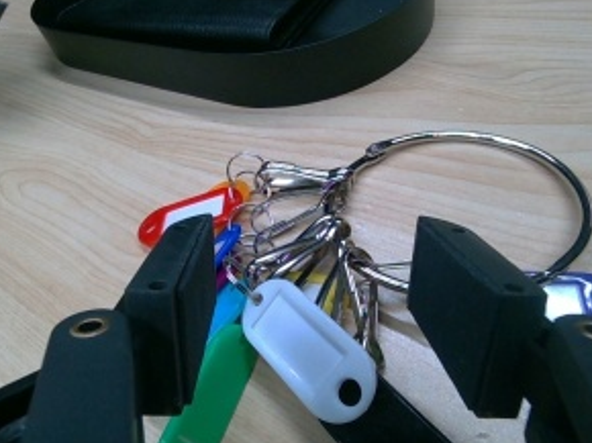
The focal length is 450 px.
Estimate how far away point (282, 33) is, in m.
0.243
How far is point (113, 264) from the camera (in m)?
0.183
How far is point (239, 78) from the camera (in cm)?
21.7
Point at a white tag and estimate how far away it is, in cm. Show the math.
Pixel: (317, 360)
Opposite edges: (259, 302), (366, 409)
Apparent size = sqrt((366 - 259)^2 + (409 - 302)^2) = 151 px
Physical size ≈ 4.2 cm
Distance = focal length * physical size / apparent size = 450 * 4.2 / 151 = 12.5 cm
